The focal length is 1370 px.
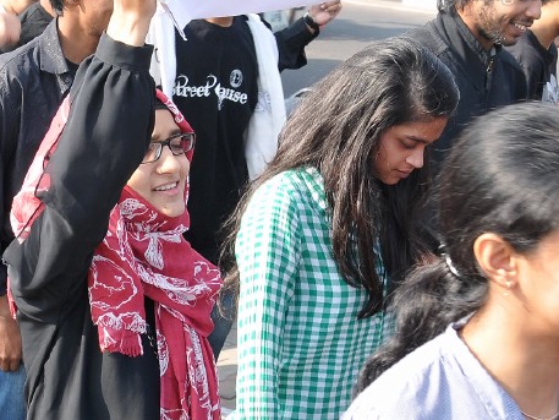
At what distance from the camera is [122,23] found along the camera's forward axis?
2.25 meters

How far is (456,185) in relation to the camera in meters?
2.03

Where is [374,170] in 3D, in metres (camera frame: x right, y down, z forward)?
(0.20, -0.08, 2.90)

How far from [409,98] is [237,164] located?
1.61m

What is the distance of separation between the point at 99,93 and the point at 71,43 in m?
1.23

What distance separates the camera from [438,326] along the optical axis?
85.4 inches

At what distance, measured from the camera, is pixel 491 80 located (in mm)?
4230

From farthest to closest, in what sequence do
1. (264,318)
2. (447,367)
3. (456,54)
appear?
1. (456,54)
2. (264,318)
3. (447,367)

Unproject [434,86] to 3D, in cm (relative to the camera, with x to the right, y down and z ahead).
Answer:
(32, -26, 290)

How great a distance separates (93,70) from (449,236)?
63cm

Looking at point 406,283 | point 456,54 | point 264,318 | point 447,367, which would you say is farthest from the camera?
point 456,54

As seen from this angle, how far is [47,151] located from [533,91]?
8.65 feet

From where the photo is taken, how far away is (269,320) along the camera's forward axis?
9.06 feet

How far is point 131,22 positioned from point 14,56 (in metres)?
1.19

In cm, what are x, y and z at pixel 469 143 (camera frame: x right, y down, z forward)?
(27, -10, 204)

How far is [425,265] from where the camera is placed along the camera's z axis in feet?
7.82

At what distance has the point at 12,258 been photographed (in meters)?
2.41

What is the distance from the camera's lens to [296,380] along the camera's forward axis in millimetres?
2901

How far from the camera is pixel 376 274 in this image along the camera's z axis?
2920mm

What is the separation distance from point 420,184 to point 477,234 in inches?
42.9

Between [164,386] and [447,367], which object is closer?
[447,367]

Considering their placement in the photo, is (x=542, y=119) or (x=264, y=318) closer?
(x=542, y=119)

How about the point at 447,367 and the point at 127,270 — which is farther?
the point at 127,270
